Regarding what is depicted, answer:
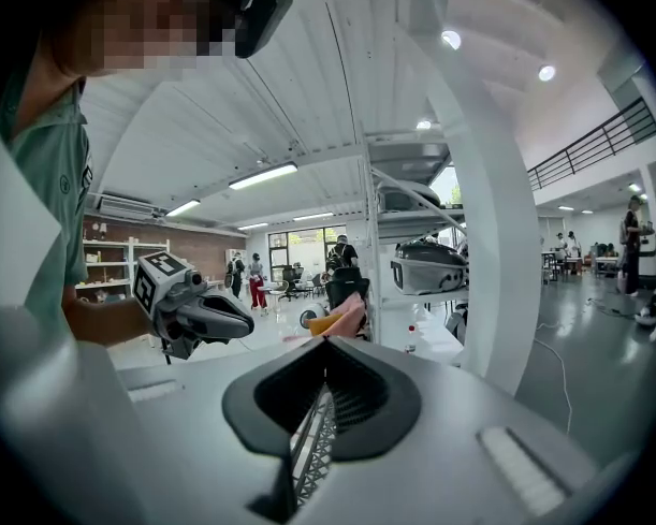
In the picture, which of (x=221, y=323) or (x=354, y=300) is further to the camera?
(x=354, y=300)

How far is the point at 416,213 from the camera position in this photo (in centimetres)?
67.8

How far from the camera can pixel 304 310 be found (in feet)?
4.937

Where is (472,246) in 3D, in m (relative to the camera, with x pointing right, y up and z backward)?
(0.591, 0.064, -0.530)

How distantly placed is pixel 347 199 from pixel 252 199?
7.598ft

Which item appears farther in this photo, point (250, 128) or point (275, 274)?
point (275, 274)

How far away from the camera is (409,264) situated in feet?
2.373

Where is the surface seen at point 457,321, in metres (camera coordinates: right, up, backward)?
(1.038, -0.477, -1.055)

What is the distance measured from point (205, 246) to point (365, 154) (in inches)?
231.56

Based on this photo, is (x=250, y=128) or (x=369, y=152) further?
(x=250, y=128)

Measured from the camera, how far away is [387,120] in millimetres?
1451

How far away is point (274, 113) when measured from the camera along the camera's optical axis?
4.296ft

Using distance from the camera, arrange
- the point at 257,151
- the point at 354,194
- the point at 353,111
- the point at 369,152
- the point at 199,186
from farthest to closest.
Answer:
1. the point at 354,194
2. the point at 199,186
3. the point at 257,151
4. the point at 353,111
5. the point at 369,152

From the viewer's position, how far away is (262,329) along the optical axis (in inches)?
115.16

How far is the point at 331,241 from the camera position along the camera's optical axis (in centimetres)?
453.5

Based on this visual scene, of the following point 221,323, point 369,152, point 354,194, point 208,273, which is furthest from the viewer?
point 208,273

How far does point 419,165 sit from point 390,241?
33.99 inches

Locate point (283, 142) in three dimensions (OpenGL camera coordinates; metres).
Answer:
(-0.590, 1.605, -1.831)

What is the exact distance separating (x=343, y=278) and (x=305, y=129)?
1841 mm

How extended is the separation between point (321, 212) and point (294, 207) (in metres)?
0.745

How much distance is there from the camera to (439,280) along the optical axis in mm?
683

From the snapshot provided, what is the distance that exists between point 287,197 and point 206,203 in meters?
2.180

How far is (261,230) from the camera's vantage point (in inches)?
189.28
